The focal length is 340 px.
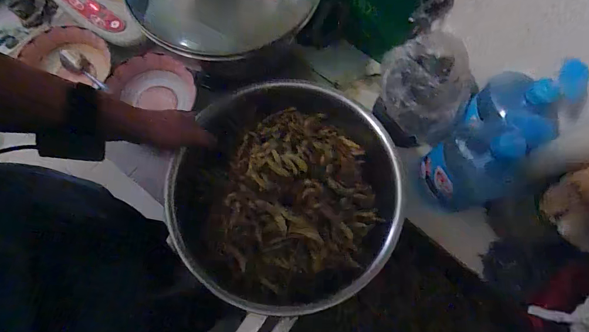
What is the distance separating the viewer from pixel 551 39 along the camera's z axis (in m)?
0.427

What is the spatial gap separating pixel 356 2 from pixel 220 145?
34.7cm

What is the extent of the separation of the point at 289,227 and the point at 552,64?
40.5 centimetres

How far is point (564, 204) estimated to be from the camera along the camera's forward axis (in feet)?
1.494

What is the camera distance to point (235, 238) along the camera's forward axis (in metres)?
0.483

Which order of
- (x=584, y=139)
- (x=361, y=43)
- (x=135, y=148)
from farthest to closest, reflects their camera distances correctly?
(x=361, y=43) > (x=135, y=148) > (x=584, y=139)

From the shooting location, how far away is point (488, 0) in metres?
0.444

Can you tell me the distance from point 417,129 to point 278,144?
0.231 meters

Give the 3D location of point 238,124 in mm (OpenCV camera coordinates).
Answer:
(-91, -68, 543)

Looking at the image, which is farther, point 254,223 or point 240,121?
point 240,121

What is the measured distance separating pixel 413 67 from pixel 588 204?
30.0cm

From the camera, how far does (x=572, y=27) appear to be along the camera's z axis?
0.402m

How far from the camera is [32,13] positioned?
0.653 m

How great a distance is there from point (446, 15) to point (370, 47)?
220 mm

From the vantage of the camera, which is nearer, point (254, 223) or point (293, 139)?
point (254, 223)

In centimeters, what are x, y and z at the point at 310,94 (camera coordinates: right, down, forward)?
(2.6, -11.7, 54.8)

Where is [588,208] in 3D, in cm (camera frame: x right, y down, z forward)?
(38.8, 5.6, 43.6)

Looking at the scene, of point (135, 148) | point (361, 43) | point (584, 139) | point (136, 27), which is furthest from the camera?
point (361, 43)

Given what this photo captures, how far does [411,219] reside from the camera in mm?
621

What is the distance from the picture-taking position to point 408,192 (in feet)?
1.996

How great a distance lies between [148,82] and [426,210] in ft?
1.883

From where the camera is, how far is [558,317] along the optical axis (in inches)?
14.31

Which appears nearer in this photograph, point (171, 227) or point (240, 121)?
point (171, 227)
